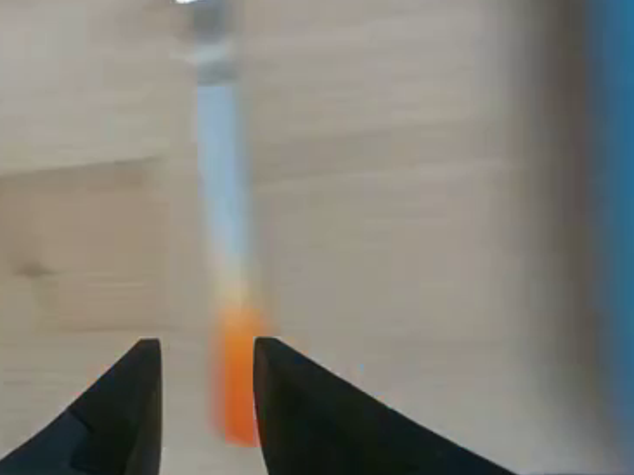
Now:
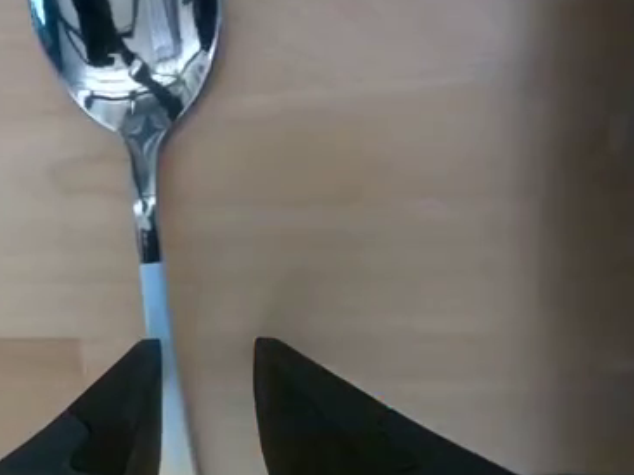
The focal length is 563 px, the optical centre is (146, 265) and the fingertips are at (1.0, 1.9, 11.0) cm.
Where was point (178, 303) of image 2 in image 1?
[241, 119]
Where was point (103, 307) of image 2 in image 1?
[181, 127]
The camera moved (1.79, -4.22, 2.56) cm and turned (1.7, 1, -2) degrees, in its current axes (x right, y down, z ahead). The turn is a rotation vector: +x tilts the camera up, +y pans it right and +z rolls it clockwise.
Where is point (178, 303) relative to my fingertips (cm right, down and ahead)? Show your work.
In image 1: (241, 119)
Lens distortion: small
Corrected for the turn = (241, 119) rotated by (-1.7, -1, 2) degrees = (235, 140)
Disparity in y = 140 − 303 = -163 px
Pixels from centre = 140 − 265 = -125 px
Depth = (focal length × move down − pixels from centre × move ahead) / disparity = (563 × (-4.22) − (-125) × 2.56) / (-163) = (-2375.86 − (-320)) / (-163) = -2055.86 / (-163) = 12.6 cm
Right of the camera = (x − centre x) × depth / focal length = (178 − 146) × 12.6 / 563 = 0.7 cm
Down from the camera = (y − centre y) × depth / focal length = (303 − 265) × 12.6 / 563 = 0.9 cm
From the fingertips = (right, down, depth) − fingertips = (0.7, 0.9, 12.6) − (1.0, 1.9, 11.0) = (-0.3, -1.0, 1.6) cm
Between the fingers? no
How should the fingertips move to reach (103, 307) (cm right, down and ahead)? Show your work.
In image 1: (181, 127)
Lens distortion: small
Corrected for the turn = (181, 127) rotated by (-1.7, -1, 2) degrees = (175, 146)
Disparity in y = 146 − 307 = -161 px
Pixels from centre = 146 − 265 = -119 px
Depth = (focal length × move down − pixels from centre × move ahead) / disparity = (563 × (-4.22) − (-119) × 2.56) / (-161) = (-2375.86 − (-304.64)) / (-161) = -2071.22 / (-161) = 12.9 cm
Right of the camera = (x − centre x) × depth / focal length = (103 − 146) × 12.9 / 563 = -1.0 cm
Down from the camera = (y − centre y) × depth / focal length = (307 − 265) × 12.9 / 563 = 1.0 cm
From the fingertips = (right, down, depth) − fingertips = (-1.0, 1.0, 12.9) − (1.0, 1.9, 11.0) = (-2.0, -0.9, 1.9) cm
Between the fingers? no
